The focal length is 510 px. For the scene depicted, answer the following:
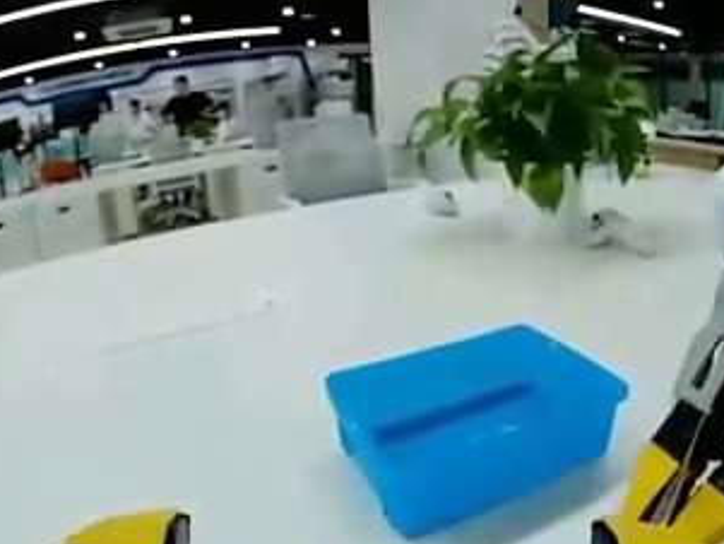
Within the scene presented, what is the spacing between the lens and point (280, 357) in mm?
488

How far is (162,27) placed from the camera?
4490 mm

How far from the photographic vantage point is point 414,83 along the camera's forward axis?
320.7 centimetres

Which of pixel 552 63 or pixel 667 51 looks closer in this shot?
pixel 552 63

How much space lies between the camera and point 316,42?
4834 mm

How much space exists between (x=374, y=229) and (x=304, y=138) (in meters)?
1.52

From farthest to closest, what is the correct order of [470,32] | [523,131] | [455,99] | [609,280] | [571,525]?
[470,32] > [455,99] > [523,131] > [609,280] > [571,525]

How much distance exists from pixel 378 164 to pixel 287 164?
48.4 centimetres

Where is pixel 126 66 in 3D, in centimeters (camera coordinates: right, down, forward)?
(-246.9, -211.3, 454.4)

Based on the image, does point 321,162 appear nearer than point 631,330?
No

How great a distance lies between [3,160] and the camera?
4165 mm

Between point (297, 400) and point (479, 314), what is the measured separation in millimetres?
234

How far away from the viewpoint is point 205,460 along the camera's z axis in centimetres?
33.7

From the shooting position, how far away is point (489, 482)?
261mm

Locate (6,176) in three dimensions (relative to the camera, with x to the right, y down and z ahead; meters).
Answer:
(-3.671, -0.965, 4.207)

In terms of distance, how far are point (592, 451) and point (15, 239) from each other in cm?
272.0

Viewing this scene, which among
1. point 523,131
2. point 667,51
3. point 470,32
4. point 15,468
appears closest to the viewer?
point 15,468

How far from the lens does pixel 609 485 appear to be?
0.889 feet

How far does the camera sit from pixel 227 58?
4.74 metres

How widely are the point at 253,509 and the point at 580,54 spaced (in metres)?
0.73

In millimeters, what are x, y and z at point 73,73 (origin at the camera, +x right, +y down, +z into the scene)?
(-3084, -2080, 4445)

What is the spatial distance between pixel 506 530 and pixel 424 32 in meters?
3.23

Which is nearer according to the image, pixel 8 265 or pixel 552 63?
pixel 552 63
